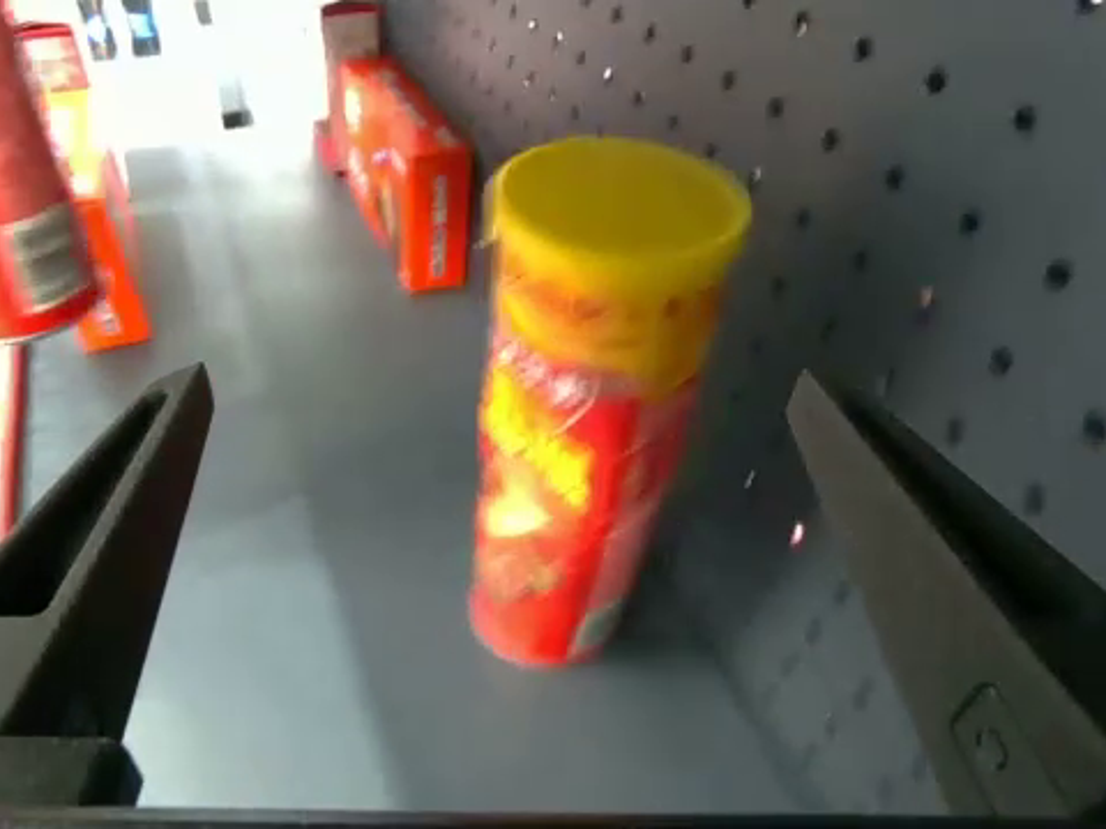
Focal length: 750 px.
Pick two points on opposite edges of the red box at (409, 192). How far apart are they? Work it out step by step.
Physical size ≈ 15.2 cm
Endpoints: (404, 75), (415, 291)
Size in pixels = √((415 − 404)² + (291 − 75)²) = 216 px
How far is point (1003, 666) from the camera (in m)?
0.076
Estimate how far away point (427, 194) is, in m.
0.472
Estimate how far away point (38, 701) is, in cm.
7.0
